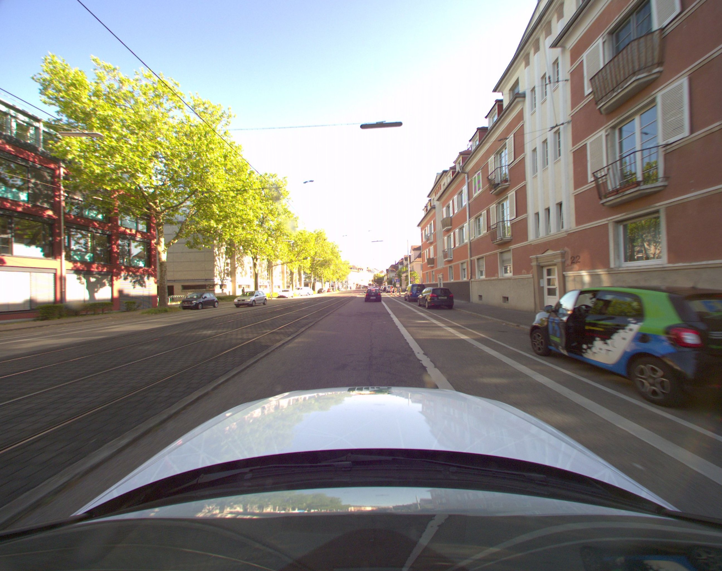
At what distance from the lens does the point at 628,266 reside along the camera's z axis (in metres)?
8.71

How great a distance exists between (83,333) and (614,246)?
19815mm

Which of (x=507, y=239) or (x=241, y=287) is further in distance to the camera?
(x=241, y=287)

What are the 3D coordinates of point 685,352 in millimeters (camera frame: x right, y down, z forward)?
(3855, 813, 3258)

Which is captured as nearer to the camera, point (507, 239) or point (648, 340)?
point (648, 340)

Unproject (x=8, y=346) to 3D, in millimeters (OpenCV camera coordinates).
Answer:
(-10893, 1872, 8238)

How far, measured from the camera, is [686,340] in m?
3.33

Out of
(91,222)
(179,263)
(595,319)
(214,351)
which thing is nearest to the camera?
(595,319)

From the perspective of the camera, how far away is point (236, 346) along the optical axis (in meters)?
6.61

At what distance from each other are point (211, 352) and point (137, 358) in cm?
141

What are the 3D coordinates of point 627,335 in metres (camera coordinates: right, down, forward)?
(3.77, 0.74, 3.89)

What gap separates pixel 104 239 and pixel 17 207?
5315 millimetres

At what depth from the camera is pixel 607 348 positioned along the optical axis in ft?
13.7

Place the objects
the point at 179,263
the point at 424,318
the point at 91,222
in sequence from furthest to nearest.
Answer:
the point at 179,263, the point at 91,222, the point at 424,318

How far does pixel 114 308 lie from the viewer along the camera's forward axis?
2150cm

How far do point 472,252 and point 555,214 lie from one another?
979 centimetres

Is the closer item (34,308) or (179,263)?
(34,308)

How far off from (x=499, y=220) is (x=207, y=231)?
2272 cm

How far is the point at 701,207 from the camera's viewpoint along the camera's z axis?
656 centimetres

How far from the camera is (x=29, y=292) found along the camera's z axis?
1629 centimetres

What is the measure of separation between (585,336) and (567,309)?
0.93 m

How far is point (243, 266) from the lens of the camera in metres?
43.5

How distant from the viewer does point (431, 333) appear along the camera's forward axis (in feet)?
28.7
